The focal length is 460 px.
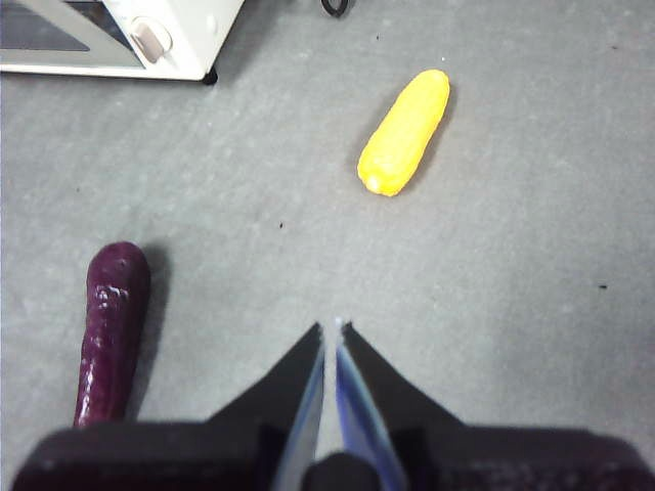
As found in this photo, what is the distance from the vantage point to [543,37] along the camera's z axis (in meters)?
0.439

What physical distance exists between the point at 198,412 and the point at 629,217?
1.128 ft

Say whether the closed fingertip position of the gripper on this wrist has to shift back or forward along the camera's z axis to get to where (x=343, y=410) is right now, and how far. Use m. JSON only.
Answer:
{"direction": "back", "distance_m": 0.023}

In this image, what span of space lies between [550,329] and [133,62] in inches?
17.17

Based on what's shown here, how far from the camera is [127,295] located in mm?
341

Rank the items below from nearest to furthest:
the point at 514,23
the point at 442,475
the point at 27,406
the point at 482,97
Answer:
the point at 442,475, the point at 27,406, the point at 482,97, the point at 514,23

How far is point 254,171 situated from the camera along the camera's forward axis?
42.3 cm

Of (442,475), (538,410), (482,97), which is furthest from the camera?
(482,97)

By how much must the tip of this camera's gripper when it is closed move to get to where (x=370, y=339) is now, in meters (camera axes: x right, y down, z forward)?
(0.026, 0.043, 0.199)

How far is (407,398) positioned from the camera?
8.8 cm

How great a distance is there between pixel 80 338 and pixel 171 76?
0.255 metres

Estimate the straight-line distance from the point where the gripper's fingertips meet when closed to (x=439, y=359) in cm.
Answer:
20.5

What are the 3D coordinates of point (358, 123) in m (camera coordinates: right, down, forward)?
(0.021, -0.112, 0.428)

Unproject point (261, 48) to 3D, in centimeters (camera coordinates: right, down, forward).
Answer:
(-8.0, -21.1, 50.0)

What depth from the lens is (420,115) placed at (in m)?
0.374

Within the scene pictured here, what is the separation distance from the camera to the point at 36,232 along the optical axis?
0.431 m

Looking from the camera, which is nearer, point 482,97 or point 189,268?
point 189,268

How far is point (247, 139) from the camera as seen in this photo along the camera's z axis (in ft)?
1.450

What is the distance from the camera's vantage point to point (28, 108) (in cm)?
52.0

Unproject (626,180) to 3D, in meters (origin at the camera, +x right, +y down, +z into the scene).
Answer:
(0.223, -0.049, 0.355)

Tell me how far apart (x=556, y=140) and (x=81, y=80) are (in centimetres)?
50.2

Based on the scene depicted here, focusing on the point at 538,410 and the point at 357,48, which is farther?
the point at 357,48

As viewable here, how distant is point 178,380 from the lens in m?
0.341

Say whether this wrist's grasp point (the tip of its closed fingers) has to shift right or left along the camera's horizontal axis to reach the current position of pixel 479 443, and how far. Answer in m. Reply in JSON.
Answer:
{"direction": "right", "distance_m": 0.017}

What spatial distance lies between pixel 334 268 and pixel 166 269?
0.469ft

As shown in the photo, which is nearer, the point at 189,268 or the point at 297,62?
the point at 189,268

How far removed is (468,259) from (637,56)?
9.94 inches
